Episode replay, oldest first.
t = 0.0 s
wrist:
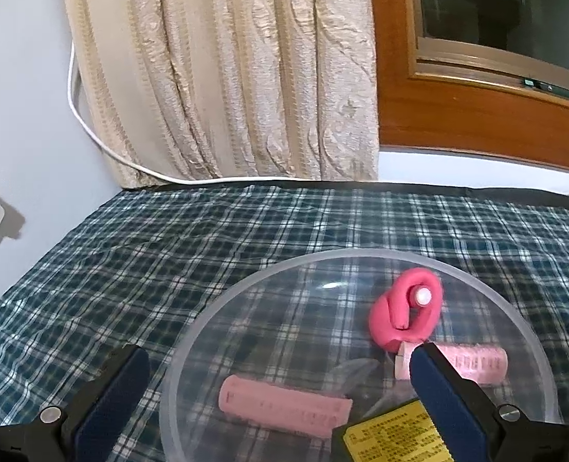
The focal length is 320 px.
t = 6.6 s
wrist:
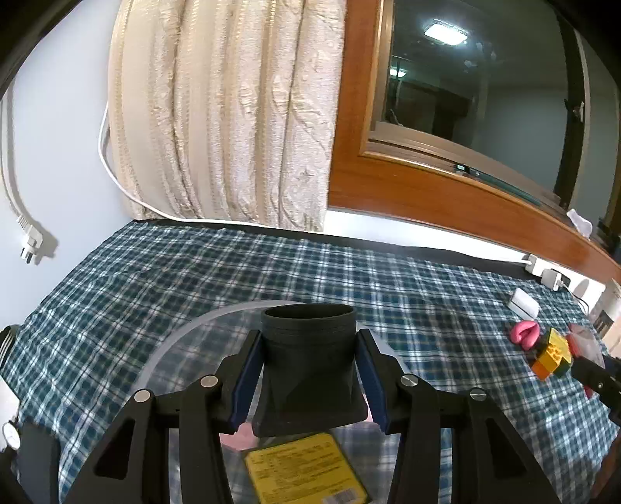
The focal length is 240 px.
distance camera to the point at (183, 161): 0.33 m
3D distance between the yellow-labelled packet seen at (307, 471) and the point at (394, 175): 0.42 m
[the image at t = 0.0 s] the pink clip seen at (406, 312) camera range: 0.20 m
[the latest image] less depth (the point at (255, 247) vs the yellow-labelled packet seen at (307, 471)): The yellow-labelled packet seen at (307, 471)
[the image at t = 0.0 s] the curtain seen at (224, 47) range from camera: 0.34 m
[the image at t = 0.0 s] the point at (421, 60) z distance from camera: 0.42 m
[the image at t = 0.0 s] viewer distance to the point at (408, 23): 0.33 m
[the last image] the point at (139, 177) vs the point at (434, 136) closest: The point at (139, 177)
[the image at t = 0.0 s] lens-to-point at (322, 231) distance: 0.34 m
